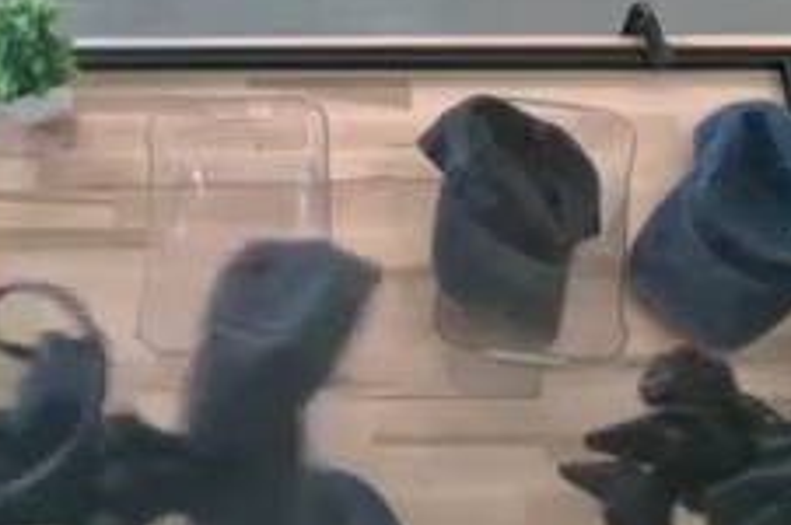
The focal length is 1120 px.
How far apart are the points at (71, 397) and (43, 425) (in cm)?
2.2
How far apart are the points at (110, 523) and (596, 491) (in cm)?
38.7
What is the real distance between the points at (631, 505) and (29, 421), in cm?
37.9
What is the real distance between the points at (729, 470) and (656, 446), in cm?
9.4
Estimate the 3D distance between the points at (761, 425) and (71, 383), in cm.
45.1
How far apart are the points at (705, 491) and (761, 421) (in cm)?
6.0
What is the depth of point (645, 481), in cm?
72.8
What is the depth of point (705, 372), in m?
0.753
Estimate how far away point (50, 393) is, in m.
0.563
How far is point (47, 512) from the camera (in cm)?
59.6
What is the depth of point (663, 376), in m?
0.736
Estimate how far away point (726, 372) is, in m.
0.824
